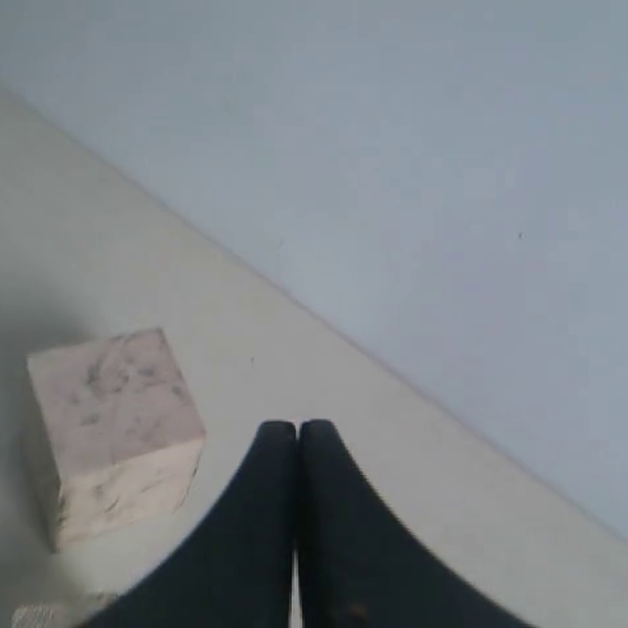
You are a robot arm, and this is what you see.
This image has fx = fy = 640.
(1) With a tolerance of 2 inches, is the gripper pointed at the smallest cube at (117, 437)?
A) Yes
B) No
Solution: B
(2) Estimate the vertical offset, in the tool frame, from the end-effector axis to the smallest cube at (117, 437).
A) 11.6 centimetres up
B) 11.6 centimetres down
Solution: B
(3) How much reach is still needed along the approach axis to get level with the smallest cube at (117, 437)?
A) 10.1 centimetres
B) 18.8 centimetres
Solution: B
